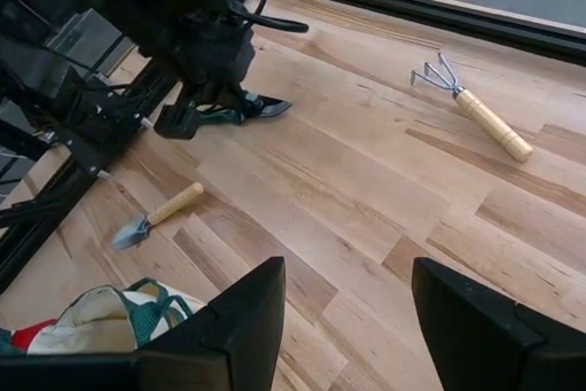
> To nudge the wooden tool handle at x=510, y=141 with the gripper, which way should the gripper head, right or left, from the camera's view?
a) left b) right
b
> With x growing to the right, is centre_x minus the bag at x=112, y=320's x less than zero?
a) no b) yes
a
> Splitting the image down the middle, would the left piece hold more or less of the wooden tool handle than the right piece?
a) more b) less
b
